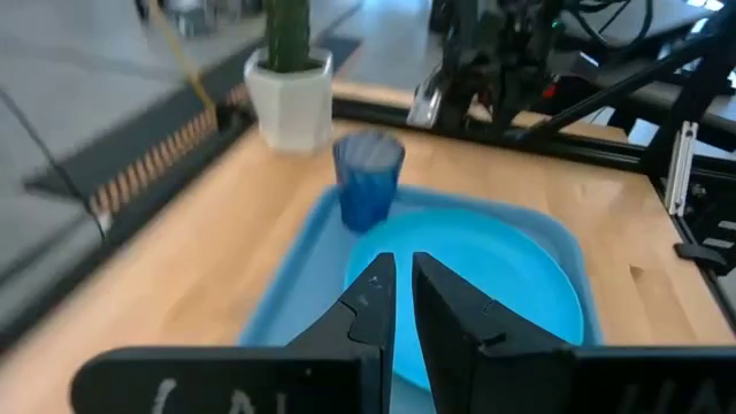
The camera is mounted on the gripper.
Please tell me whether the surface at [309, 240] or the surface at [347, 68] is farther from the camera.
The surface at [347, 68] lies farther out.
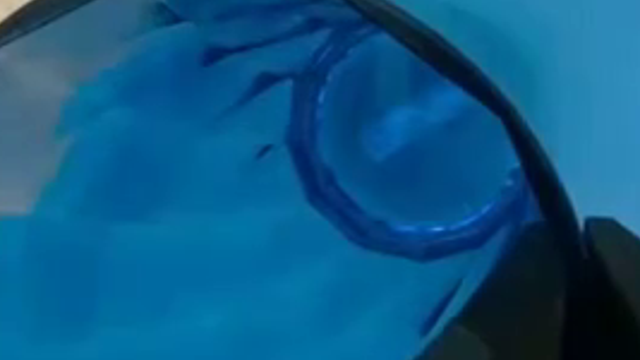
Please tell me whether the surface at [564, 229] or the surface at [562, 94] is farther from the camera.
The surface at [562, 94] lies farther out.
